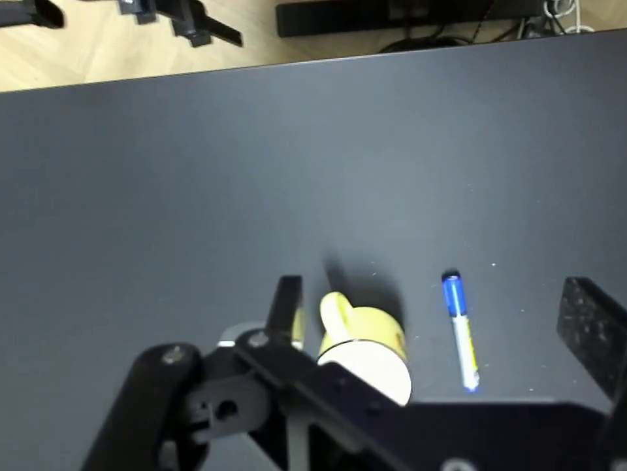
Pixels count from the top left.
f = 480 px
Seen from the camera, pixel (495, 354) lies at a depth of 0.50 m.
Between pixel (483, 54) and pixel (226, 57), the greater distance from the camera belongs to pixel (226, 57).
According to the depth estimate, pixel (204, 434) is 0.11 m from the camera.
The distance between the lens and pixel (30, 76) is 1.31 m.
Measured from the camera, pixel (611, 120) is 0.42 m away.
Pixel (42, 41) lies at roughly 1.28 m from the camera.
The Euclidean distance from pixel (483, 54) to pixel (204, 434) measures 0.41 m.
